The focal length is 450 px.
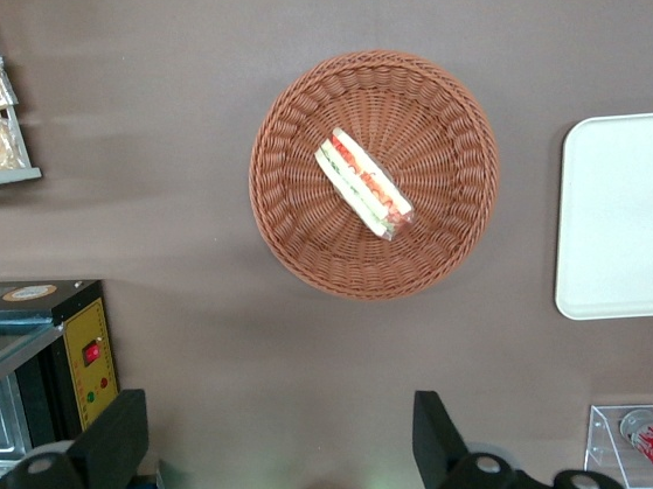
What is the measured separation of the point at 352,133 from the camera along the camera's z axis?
55.9 centimetres

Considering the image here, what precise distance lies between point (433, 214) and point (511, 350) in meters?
0.232

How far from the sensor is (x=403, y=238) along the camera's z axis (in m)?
0.594

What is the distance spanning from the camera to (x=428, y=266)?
22.63 inches

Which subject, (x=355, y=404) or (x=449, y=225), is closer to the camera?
(x=449, y=225)

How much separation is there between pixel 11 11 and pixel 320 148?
0.420m

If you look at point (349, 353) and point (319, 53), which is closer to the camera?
point (319, 53)

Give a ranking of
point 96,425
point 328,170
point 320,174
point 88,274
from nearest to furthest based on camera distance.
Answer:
point 96,425, point 328,170, point 320,174, point 88,274

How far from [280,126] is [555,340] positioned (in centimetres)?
47.3

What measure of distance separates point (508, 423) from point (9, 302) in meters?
0.697

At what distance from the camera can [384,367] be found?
0.651 metres

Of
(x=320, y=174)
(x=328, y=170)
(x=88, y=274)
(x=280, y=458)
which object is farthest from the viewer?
(x=280, y=458)

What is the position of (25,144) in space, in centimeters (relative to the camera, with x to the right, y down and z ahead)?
(-40.0, -13.4, 59.2)

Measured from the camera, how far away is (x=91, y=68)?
56.8 cm

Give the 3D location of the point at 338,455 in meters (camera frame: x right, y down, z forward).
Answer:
(0.018, 0.324, 0.687)

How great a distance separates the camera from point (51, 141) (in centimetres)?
59.0

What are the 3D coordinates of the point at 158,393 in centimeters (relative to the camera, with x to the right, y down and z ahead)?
(-25.3, 22.5, 67.1)

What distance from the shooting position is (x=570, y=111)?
565 millimetres

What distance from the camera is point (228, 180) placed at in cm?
59.5

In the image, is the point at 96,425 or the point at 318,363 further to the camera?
the point at 318,363

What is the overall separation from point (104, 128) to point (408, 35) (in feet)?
1.320

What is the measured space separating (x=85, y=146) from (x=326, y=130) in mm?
319

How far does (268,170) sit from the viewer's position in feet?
1.809
